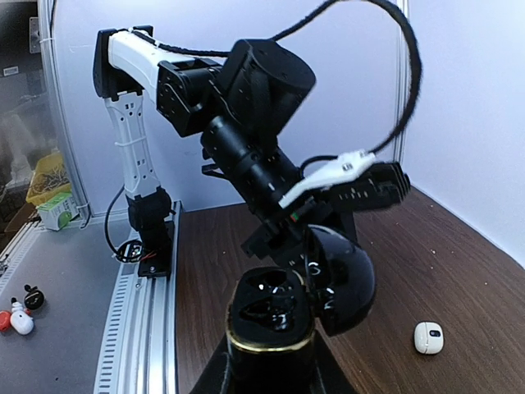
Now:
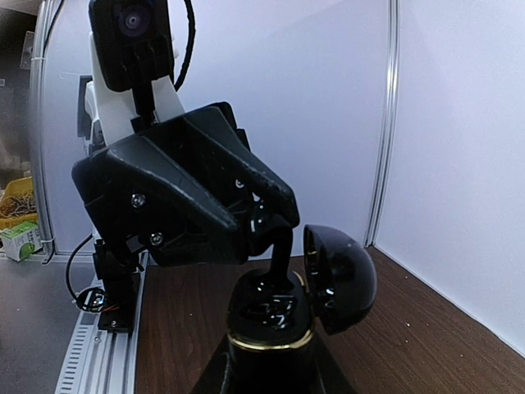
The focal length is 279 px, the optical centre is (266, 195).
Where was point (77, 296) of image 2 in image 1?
[117, 250]
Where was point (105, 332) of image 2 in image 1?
[145, 278]
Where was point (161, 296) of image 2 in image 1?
[195, 239]
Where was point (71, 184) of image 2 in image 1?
[98, 148]
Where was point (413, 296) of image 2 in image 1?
[439, 225]
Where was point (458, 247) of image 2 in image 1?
[481, 175]
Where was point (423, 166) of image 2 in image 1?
[442, 94]
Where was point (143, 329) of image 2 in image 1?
[180, 271]
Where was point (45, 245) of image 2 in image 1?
[81, 211]
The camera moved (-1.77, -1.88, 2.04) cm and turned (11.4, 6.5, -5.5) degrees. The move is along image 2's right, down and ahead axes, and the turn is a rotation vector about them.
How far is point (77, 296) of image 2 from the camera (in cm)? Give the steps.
In image 1: (117, 250)
Lens distortion: too large to triangulate
Depth ≈ 48.1 cm
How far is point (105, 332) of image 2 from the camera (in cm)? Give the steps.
In image 1: (145, 278)
Lens distortion: too large to triangulate
Depth ≈ 40.6 cm
